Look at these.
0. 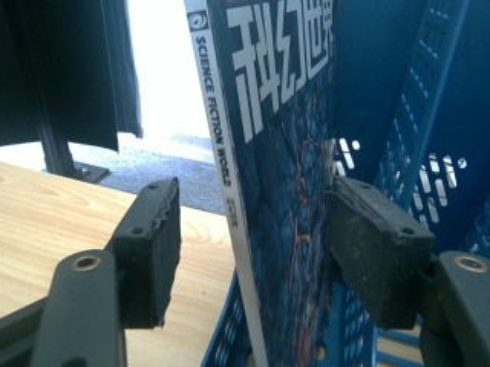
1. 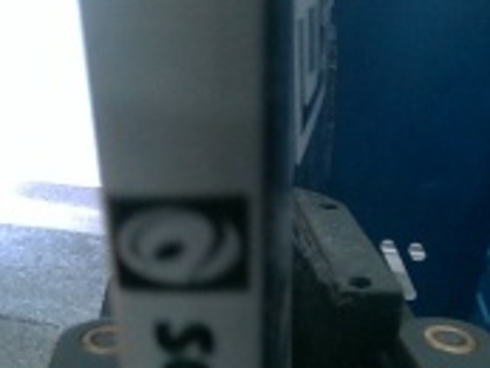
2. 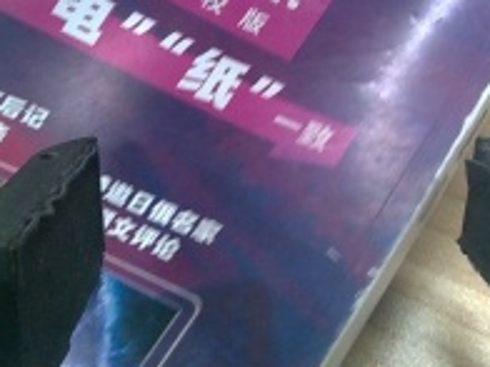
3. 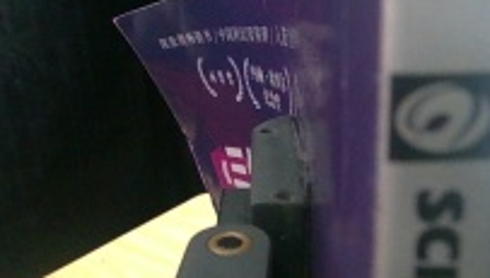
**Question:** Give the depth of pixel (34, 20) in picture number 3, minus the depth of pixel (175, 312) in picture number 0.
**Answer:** 99.7 centimeters

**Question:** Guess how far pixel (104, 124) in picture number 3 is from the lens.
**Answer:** about 147.4 centimeters

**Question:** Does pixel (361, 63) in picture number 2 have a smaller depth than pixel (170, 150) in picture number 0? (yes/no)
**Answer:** yes

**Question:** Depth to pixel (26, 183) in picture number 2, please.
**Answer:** about 7.2 centimeters

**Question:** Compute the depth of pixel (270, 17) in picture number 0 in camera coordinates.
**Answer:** about 12.0 centimeters

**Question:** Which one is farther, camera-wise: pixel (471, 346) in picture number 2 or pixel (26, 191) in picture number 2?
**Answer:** pixel (471, 346) in picture number 2

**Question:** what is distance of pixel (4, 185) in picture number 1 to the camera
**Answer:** about 186.3 centimeters

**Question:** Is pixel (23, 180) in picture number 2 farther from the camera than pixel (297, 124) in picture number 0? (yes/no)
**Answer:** no

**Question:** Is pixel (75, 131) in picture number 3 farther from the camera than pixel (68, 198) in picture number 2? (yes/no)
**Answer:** yes

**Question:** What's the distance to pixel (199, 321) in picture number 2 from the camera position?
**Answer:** about 9.9 centimeters

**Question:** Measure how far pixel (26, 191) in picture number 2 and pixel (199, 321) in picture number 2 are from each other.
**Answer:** about 4.2 centimeters

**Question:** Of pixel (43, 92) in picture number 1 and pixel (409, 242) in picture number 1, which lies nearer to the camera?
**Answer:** pixel (409, 242) in picture number 1

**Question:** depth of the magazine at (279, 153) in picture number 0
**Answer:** about 14.0 centimeters

